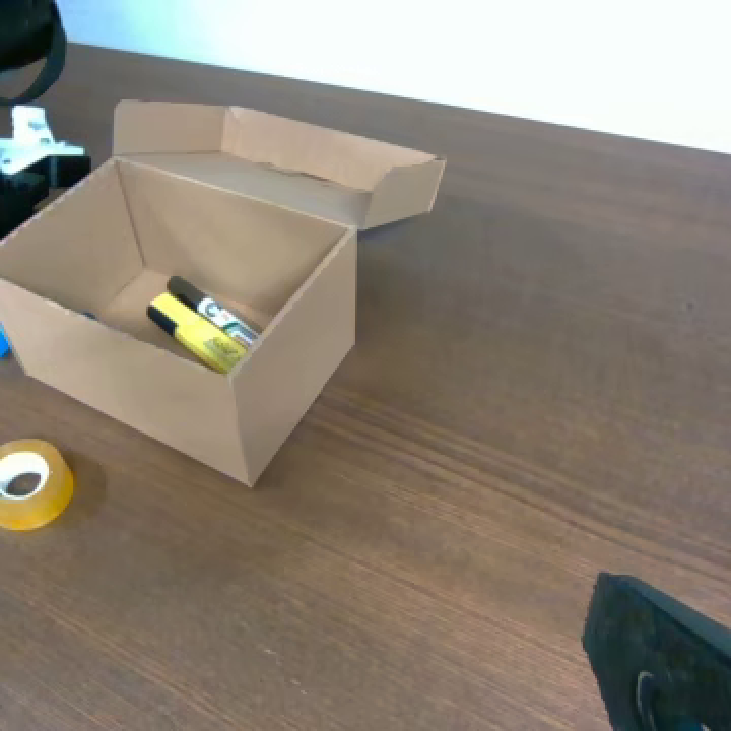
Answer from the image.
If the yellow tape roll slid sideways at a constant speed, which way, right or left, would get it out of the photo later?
right
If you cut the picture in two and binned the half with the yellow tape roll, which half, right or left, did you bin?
left
